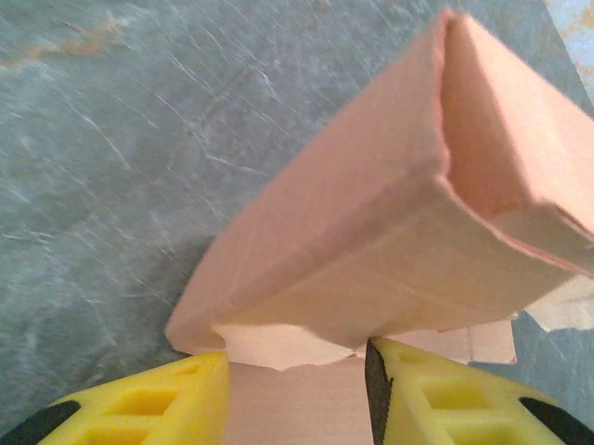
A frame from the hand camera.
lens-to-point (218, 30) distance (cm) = 16.3
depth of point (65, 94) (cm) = 11.9
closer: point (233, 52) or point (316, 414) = point (316, 414)
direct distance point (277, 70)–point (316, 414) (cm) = 15.2
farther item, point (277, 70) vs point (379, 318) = point (277, 70)
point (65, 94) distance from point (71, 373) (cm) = 8.7
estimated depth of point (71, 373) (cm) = 10.0
